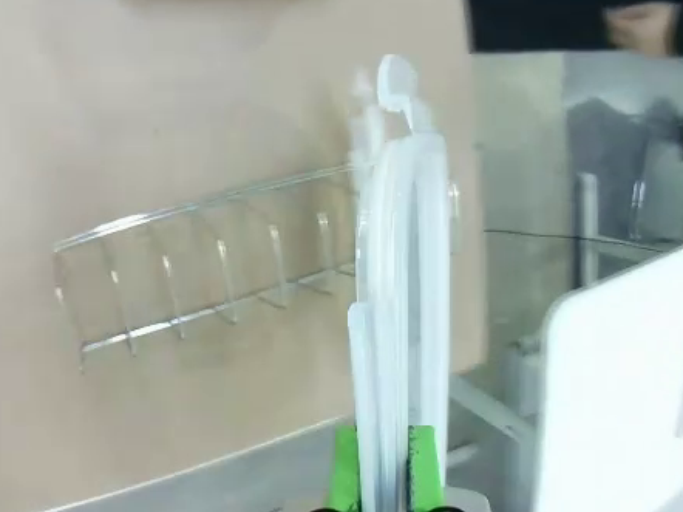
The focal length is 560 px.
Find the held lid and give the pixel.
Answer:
(394,262)

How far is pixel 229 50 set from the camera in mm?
427

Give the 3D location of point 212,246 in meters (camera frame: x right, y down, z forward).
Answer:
(-0.106, -0.008, 0.452)

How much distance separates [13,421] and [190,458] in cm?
16.5

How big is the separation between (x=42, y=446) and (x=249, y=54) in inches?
14.63

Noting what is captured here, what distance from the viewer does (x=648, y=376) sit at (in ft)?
2.612

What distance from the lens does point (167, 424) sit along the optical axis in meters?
0.461

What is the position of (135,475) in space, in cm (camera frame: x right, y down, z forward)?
(-18.7, 19.5, 45.6)

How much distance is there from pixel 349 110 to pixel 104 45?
215 millimetres

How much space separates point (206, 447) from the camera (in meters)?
0.482

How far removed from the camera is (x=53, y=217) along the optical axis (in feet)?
1.288

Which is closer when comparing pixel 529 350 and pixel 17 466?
pixel 17 466

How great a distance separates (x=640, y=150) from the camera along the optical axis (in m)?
1.920

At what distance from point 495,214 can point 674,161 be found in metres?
1.031

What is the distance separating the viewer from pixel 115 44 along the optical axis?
0.387m

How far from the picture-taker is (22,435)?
0.406 metres

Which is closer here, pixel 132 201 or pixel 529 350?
pixel 132 201
